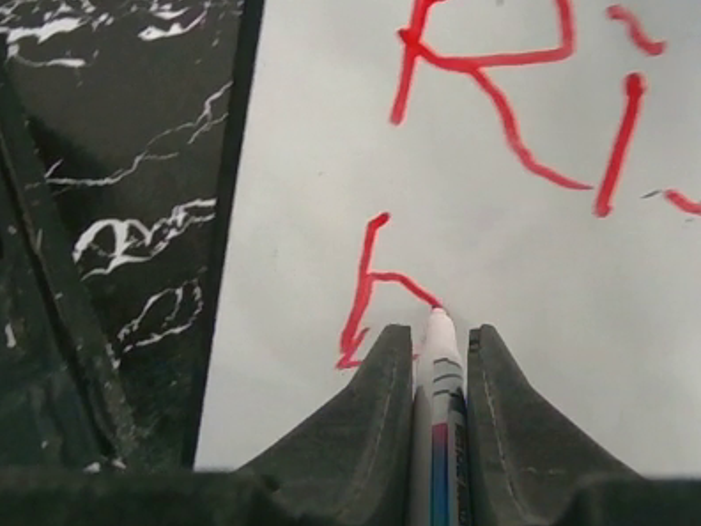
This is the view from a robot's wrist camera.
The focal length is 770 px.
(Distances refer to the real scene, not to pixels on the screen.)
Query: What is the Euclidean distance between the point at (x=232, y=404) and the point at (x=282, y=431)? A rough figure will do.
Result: 2 cm
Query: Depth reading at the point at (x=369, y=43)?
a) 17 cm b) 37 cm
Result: a
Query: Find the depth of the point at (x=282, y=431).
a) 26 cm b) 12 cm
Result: a
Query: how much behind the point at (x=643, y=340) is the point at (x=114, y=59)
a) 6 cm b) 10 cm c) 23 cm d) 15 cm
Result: c
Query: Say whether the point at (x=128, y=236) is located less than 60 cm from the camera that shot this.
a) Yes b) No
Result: a
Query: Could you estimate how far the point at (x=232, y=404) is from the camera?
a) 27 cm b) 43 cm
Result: a
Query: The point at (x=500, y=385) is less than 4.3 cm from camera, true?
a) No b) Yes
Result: a
